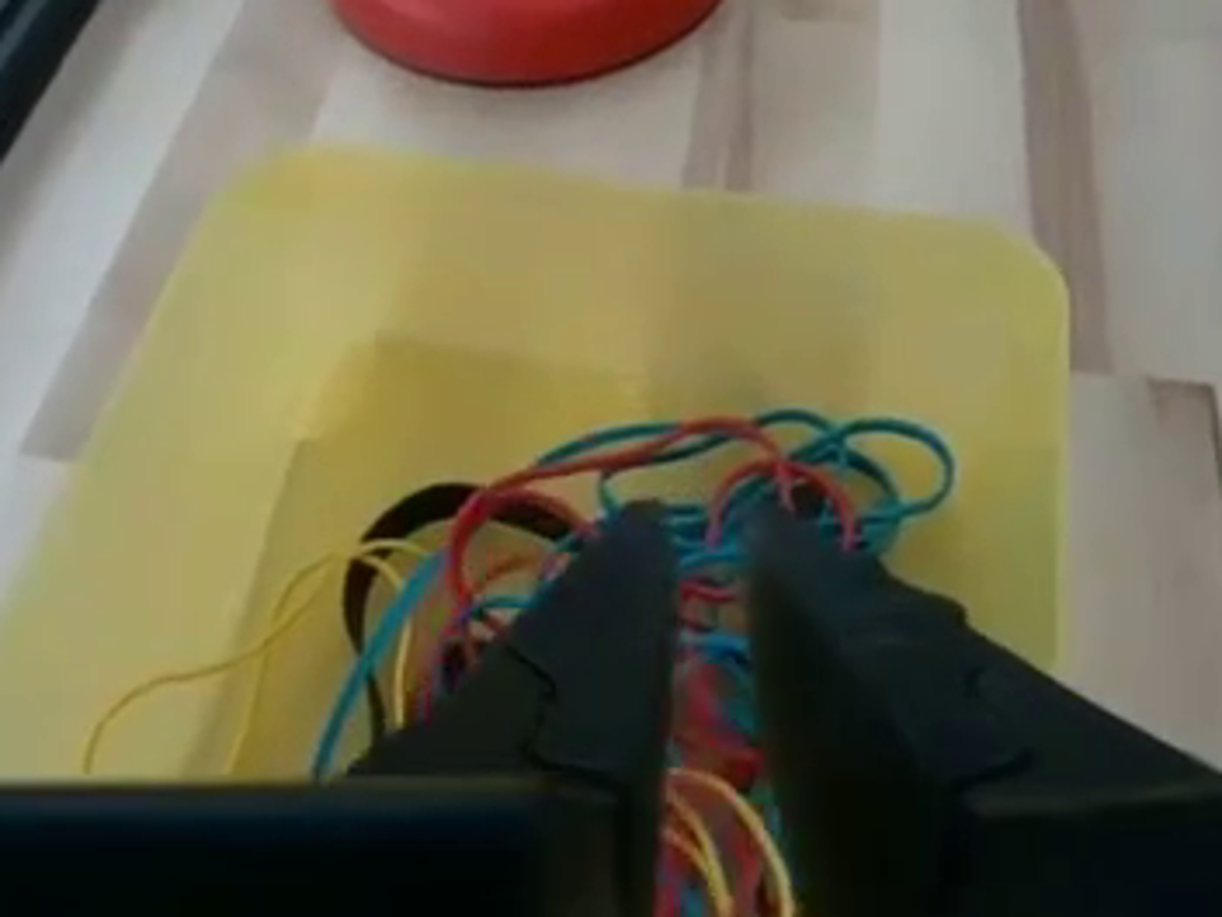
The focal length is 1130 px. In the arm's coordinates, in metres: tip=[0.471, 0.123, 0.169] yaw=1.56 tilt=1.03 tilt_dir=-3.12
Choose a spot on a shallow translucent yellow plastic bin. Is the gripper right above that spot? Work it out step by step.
Shallow translucent yellow plastic bin: pixel (432, 310)
Where the gripper would land: (710, 880)
Gap right in the picture ≈ -0.066 m
Gap up in the picture ≈ 0.148 m
Picture right, in the arm's axes = (cos(yaw), sin(yaw)) = (cos(1.56), sin(1.56)) = (0.011, 1.000)
Picture up, in the arm's axes = (-sin(yaw), cos(yaw)) = (-1.000, 0.011)
Move = gap right * picture right + gap up * picture up = -0.066 * (0.011, 1.000) + 0.148 * (-1.000, 0.011) = (-0.149, -0.064) m
Goal = tip + move = (0.471, 0.123) + (-0.149, -0.064) = (0.322, 0.059) m
Distance to move = sqrt((-0.149)^2 + (-0.064)^2) = 0.162 m
Lined up (within 0.02 m)? 0.162 >= 0.02, so no
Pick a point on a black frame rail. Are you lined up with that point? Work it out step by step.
Black frame rail: pixel (22, 1)
Where the gripper would land: (710, 880)
Gap right in the picture ≈ -0.217 m
Gap up in the picture ≈ 0.282 m
Picture right, in the arm's axes = (cos(yaw), sin(yaw)) = (cos(1.56), sin(1.56)) = (0.011, 1.000)
Picture up, in the arm's axes = (-sin(yaw), cos(yaw)) = (-1.000, 0.011)
Move = gap right * picture right + gap up * picture up = -0.217 * (0.011, 1.000) + 0.282 * (-1.000, 0.011) = (-0.284, -0.214) m
Goal = tip + move = (0.471, 0.123) + (-0.284, -0.214) = (0.187, -0.091) m
Distance to move = sqrt((-0.284)^2 + (-0.214)^2) = 0.356 m
Lined up (within 0.02 m)? 0.356 >= 0.02, so no
